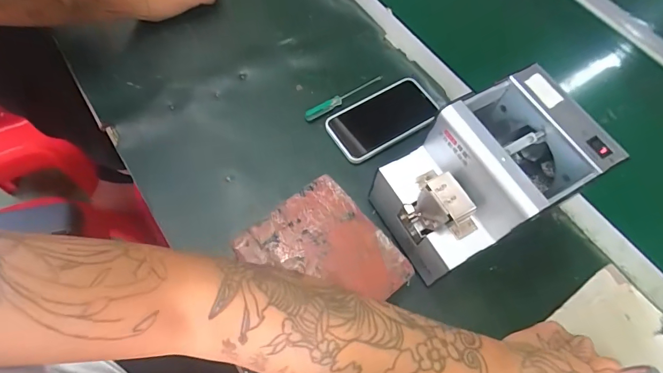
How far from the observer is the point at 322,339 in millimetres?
288

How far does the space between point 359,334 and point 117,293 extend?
0.17 meters

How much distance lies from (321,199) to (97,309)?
24.4 cm

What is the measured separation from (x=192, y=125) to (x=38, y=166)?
1.615ft

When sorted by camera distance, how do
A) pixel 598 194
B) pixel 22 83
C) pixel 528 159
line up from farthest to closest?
1. pixel 598 194
2. pixel 22 83
3. pixel 528 159

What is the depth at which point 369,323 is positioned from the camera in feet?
0.98

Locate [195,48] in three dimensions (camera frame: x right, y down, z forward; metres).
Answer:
(-0.191, -0.194, 0.556)

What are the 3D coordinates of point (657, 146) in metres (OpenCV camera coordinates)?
(0.507, -0.062, 0.612)

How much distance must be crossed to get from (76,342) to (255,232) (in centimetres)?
19.9

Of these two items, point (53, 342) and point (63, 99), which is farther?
point (63, 99)

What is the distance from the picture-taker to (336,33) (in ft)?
1.93

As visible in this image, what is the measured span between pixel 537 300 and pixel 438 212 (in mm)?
171

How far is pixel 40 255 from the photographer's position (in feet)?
0.76

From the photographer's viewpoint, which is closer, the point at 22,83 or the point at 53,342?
the point at 53,342

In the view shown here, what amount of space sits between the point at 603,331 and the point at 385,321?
282 mm

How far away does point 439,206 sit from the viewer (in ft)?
1.22

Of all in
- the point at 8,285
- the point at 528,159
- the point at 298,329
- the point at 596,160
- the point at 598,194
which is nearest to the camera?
the point at 8,285

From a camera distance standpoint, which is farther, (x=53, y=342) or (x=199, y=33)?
(x=199, y=33)

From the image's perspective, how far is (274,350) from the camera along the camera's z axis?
285 millimetres

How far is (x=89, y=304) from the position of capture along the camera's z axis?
0.764 feet

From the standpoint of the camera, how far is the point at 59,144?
781 millimetres

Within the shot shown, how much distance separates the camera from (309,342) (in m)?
0.29

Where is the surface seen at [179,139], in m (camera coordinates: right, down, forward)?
(-0.194, -0.061, 0.505)
